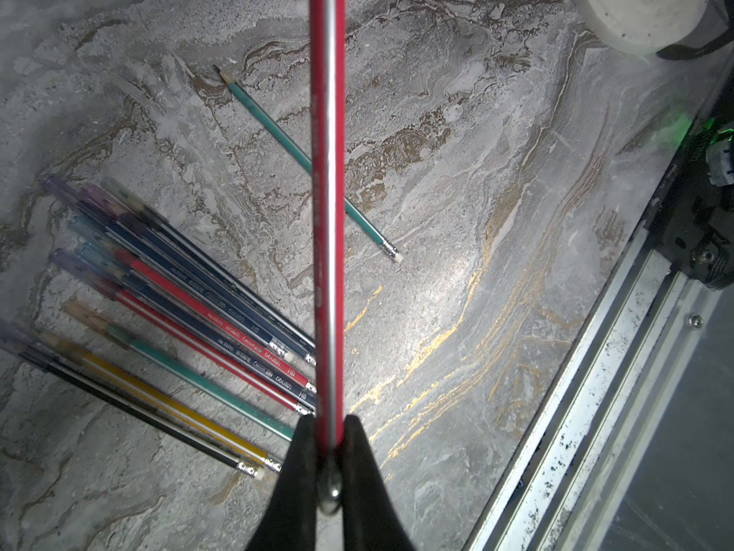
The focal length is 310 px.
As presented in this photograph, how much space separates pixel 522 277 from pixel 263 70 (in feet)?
0.807

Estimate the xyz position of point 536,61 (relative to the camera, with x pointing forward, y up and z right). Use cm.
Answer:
(26.2, 16.5, 13.8)

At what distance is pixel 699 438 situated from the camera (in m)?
0.281

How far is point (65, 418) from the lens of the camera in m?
0.182

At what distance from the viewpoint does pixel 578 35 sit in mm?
271

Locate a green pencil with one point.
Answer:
(306, 162)

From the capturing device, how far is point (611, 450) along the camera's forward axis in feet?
0.872

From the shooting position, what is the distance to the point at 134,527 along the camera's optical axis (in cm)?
19.1

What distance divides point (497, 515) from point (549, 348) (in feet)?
0.403

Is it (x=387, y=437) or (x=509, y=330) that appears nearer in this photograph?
(x=387, y=437)

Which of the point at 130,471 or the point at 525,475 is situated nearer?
the point at 130,471

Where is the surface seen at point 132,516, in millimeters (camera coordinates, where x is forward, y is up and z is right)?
(191, -147, -153)

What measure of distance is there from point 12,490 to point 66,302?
113 millimetres

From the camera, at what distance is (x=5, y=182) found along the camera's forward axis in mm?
175

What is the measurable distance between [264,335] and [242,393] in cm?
4.0

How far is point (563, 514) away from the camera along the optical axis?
0.845ft

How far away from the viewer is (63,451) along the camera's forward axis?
0.182 m
